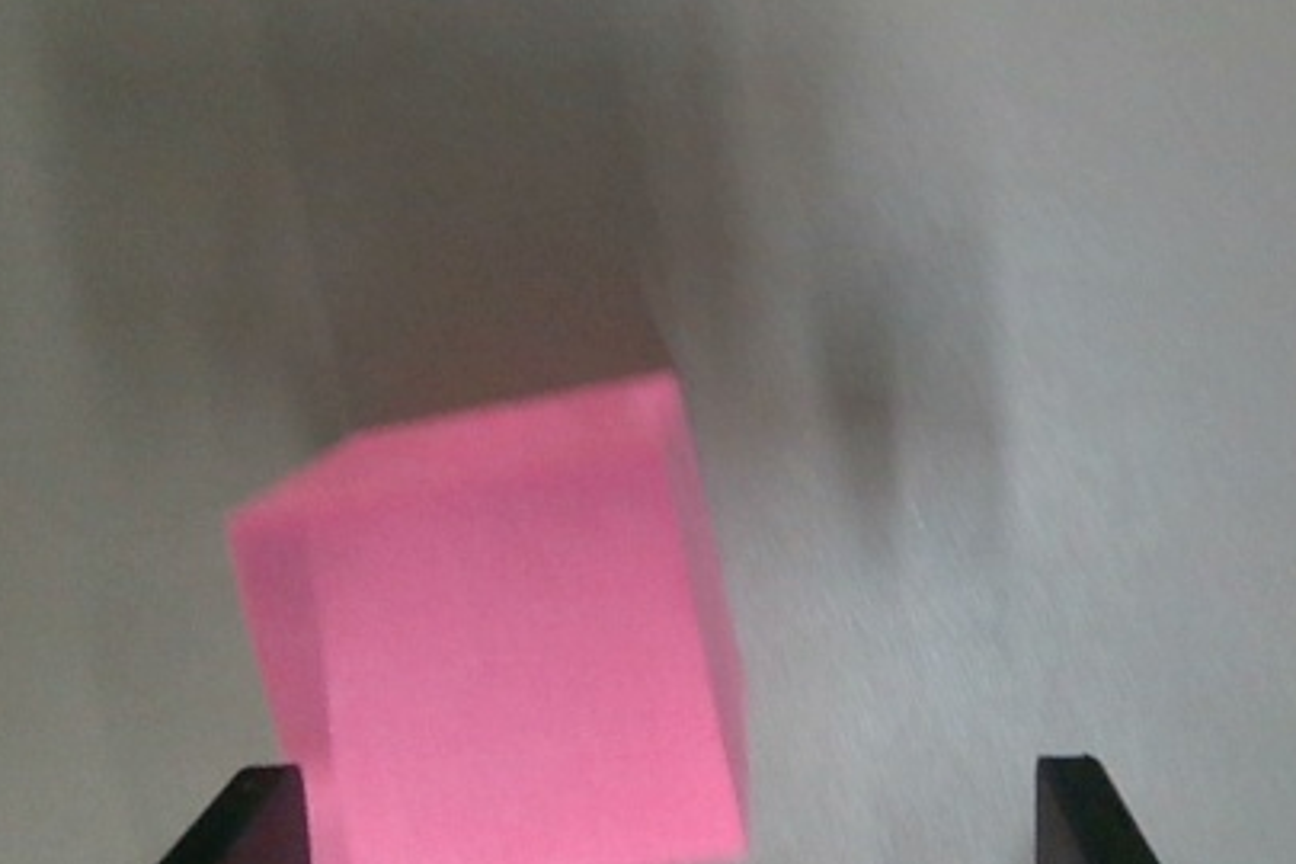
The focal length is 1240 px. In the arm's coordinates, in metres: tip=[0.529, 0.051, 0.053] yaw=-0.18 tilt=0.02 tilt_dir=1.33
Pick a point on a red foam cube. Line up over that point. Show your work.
Red foam cube: at (507, 660)
Spot straight below the gripper: (676, 768)
Offset right in the image ≈ -0.022 m
Offset up in the image ≈ 0.015 m
Image right, in the arm's axes = (cos(yaw), sin(yaw)) = (cos(-0.18), sin(-0.18)) = (0.984, -0.179)
Image up, in the arm's axes = (-sin(yaw), cos(yaw)) = (0.179, 0.984)
Move = offset right × image right + offset up × image up = -0.022 × (0.984, -0.179) + 0.015 × (0.179, 0.984) = (-0.019, 0.019) m
Target = tip + move = (0.529, 0.051) + (-0.019, 0.019) = (0.510, 0.070) m
Distance to move = √((-0.019)² + 0.019²) = 0.027 m
Lined up before the move (within 0.02 m)? 0.027 ≥ 0.02, so no
